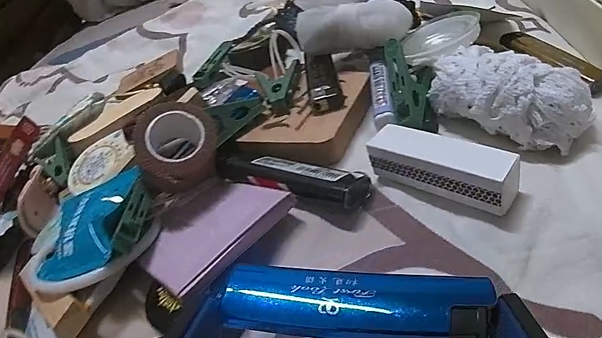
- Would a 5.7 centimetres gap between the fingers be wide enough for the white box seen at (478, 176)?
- yes
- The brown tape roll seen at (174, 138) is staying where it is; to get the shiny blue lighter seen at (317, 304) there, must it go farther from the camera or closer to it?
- farther
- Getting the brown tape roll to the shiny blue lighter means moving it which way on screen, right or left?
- right
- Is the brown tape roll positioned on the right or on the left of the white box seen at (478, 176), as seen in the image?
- left
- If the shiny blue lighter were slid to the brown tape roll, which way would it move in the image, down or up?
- up
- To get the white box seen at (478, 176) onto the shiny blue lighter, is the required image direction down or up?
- down
